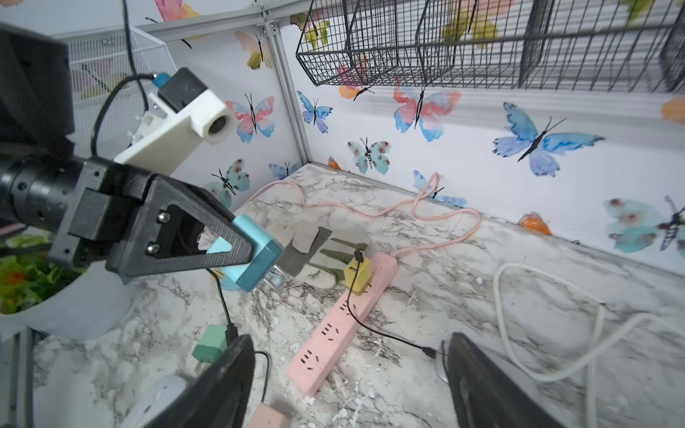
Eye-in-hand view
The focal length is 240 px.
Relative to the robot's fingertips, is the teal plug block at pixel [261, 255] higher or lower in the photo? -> higher
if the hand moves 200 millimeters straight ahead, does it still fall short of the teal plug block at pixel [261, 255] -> no
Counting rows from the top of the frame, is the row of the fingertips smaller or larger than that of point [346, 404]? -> smaller
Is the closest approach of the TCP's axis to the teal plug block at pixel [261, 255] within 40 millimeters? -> no
